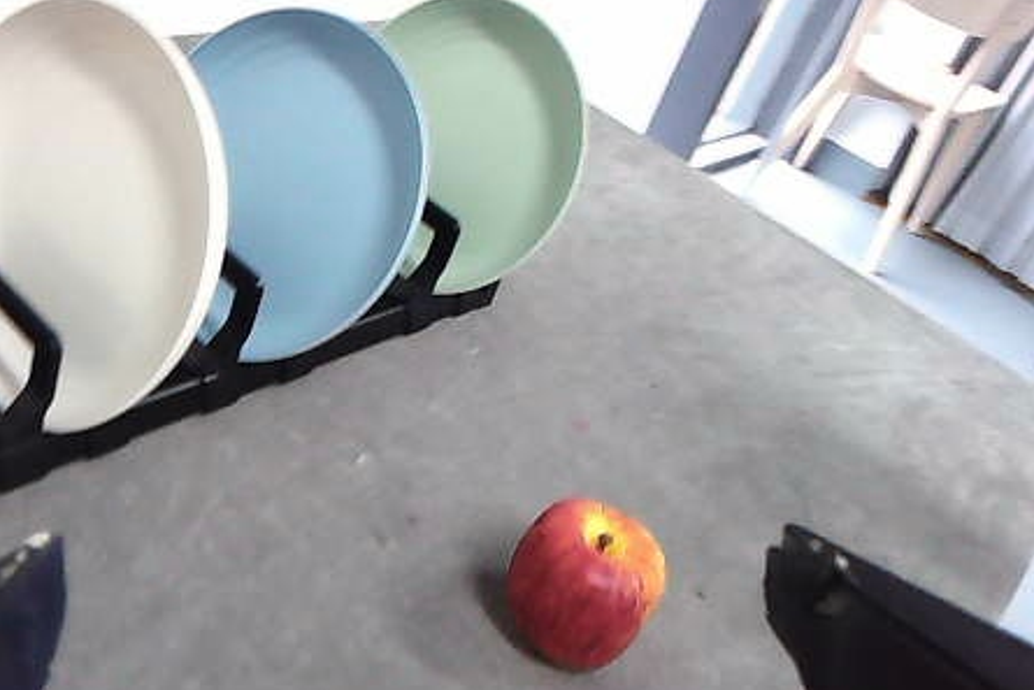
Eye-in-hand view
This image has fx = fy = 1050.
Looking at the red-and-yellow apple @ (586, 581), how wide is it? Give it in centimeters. 6.8 centimeters
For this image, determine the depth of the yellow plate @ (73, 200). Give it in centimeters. 53.0 centimeters
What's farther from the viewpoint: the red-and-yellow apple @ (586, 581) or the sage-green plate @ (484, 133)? the sage-green plate
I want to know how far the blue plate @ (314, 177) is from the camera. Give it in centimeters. 58.9 centimeters
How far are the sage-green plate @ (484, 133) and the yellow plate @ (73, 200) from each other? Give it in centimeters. 28.4 centimeters
